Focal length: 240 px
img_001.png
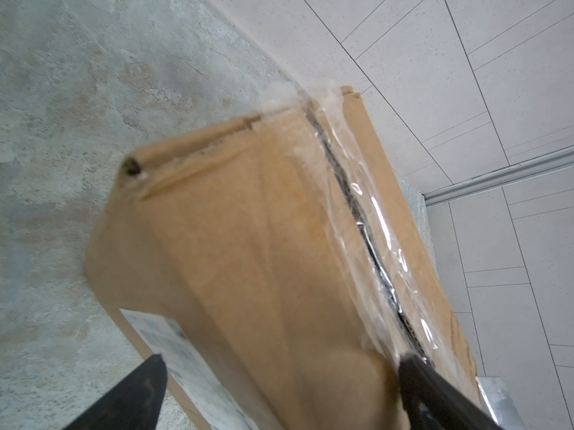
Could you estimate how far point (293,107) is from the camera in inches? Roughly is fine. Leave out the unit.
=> 4
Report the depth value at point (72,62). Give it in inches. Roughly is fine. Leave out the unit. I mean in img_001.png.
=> 7
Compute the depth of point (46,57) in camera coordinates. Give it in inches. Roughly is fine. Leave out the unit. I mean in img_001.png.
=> 7
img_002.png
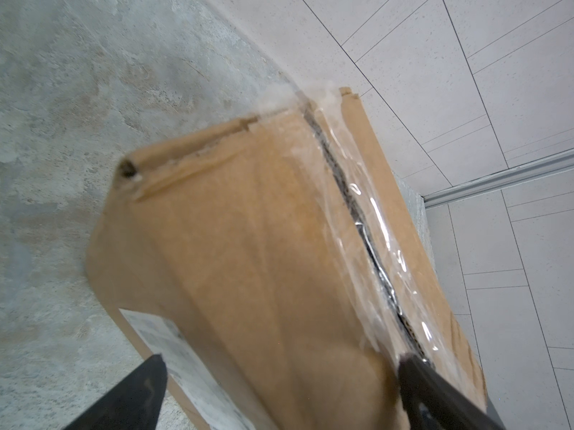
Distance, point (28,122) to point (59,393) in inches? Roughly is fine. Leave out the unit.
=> 6
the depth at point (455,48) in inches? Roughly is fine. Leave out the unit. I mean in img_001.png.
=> 15
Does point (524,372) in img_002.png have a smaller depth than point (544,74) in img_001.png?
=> no
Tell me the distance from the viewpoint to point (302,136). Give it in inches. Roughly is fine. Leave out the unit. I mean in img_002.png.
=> 3
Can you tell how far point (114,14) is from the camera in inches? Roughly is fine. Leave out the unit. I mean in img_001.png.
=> 9
